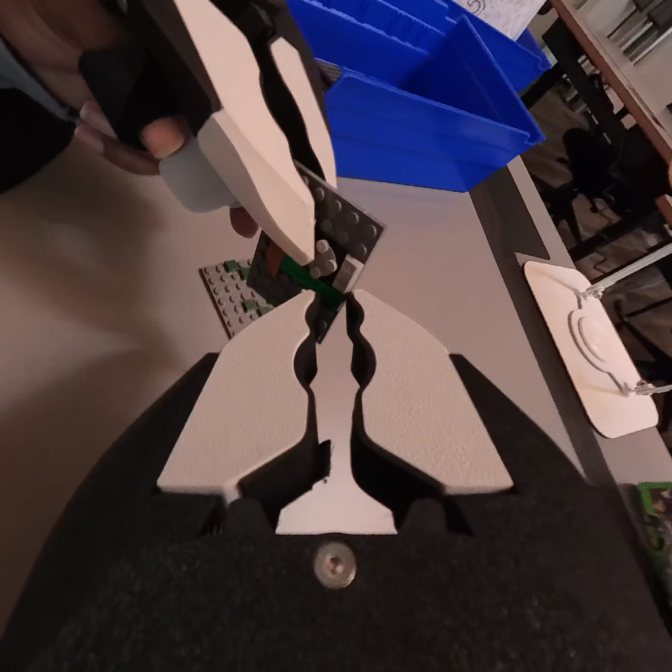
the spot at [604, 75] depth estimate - 142.6cm
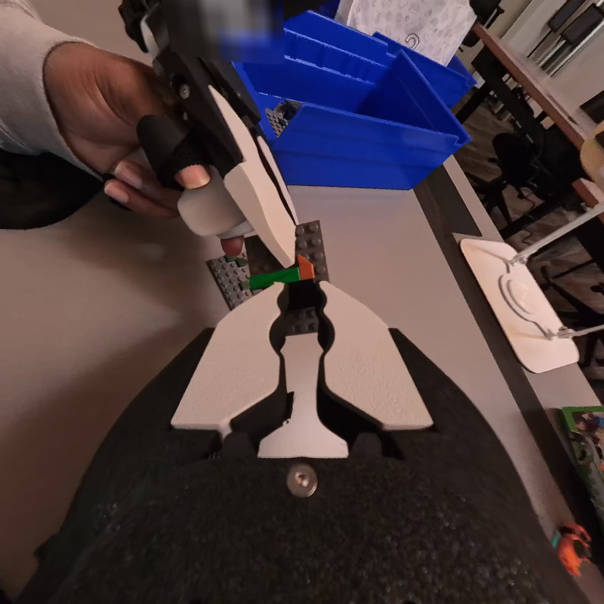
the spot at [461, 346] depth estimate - 31.8cm
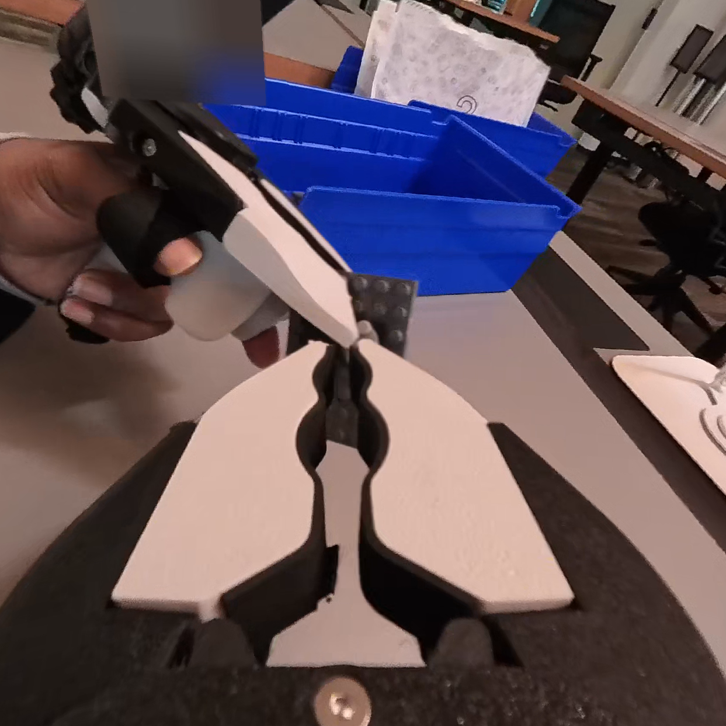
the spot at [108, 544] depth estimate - 6.8cm
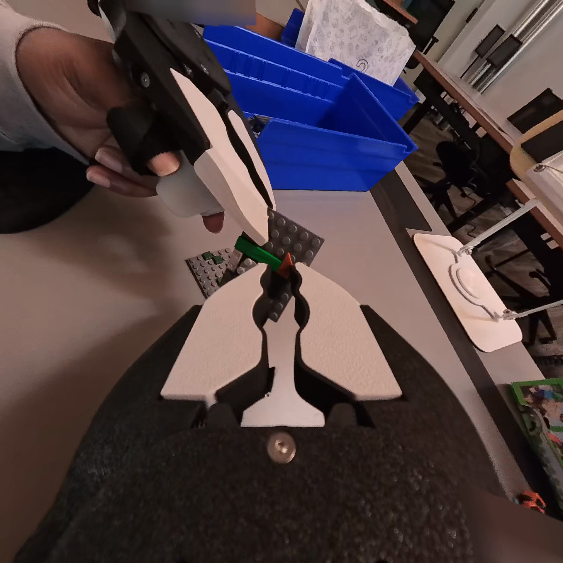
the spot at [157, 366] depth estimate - 7.1cm
